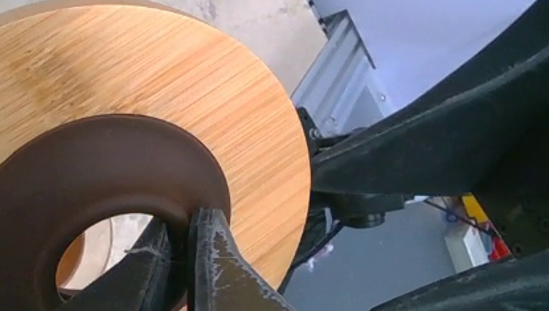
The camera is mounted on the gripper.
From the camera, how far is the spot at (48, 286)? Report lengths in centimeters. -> roughly 12.6 cm
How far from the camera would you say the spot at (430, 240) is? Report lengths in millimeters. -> roughly 907 mm
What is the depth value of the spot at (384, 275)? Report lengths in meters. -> roughly 0.779 m
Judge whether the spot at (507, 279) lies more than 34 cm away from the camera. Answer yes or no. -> no
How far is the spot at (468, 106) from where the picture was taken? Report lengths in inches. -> roughly 7.5 in
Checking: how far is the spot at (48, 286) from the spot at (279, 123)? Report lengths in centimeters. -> roughly 7.0 cm
